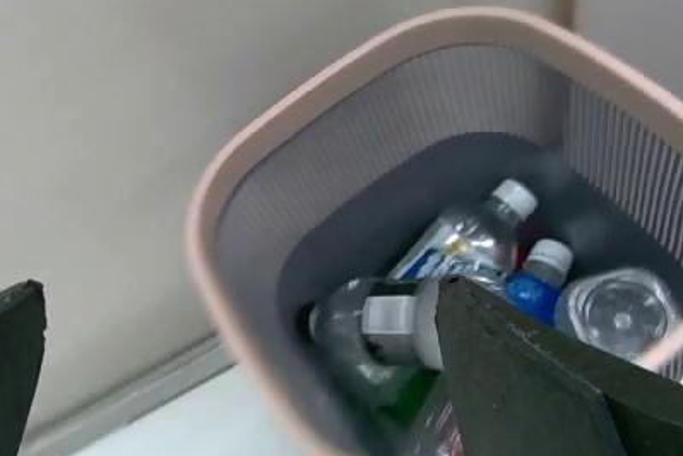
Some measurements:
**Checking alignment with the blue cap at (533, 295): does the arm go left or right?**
To line up with the blue cap at (533, 295), the gripper must shift right.

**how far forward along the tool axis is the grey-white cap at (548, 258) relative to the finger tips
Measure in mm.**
In the pointing direction, the distance still to close between the jaws and the grey-white cap at (548, 258) is 205 millimetres.

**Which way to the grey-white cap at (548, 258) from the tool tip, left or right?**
In this image, the grey-white cap at (548, 258) sits on the gripper's right.

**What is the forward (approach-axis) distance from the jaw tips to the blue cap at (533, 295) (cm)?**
In the pointing direction, the distance still to close between the jaws and the blue cap at (533, 295) is 17.4 centimetres.

